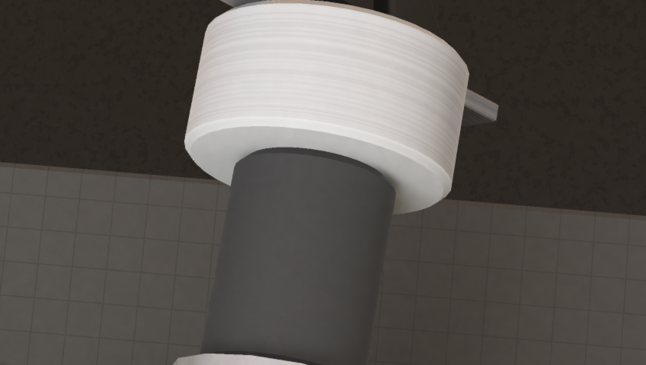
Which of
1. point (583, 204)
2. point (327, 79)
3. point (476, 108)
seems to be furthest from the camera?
point (583, 204)

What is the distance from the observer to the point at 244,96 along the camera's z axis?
0.706 meters

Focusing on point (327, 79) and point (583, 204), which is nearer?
point (327, 79)

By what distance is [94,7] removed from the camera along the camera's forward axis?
5.581 feet

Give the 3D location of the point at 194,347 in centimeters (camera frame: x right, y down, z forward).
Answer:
(-4.4, 5.7, 85.3)

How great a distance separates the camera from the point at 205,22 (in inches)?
66.87

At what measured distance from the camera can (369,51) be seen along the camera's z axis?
0.705 m

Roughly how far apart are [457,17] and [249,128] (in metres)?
1.002

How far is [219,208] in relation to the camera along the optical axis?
86.1 cm

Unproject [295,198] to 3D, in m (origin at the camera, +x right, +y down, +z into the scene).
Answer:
(-0.008, 0.005, 0.707)

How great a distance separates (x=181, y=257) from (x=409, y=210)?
0.130 meters

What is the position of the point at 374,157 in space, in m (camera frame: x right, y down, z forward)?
(0.015, -0.007, 0.712)

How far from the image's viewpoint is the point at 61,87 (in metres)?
1.692

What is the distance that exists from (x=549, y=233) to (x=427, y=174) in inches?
5.87

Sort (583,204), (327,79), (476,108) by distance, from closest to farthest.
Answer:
(327,79), (476,108), (583,204)

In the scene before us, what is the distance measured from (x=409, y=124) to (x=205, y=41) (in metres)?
0.071

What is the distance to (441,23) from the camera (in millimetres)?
1696

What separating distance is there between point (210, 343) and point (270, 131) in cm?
6.3

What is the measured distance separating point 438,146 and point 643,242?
0.165 meters

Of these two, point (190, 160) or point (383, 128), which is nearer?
point (383, 128)

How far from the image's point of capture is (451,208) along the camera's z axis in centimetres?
86.0

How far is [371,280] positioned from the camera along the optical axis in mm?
713

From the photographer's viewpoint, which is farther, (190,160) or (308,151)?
(190,160)
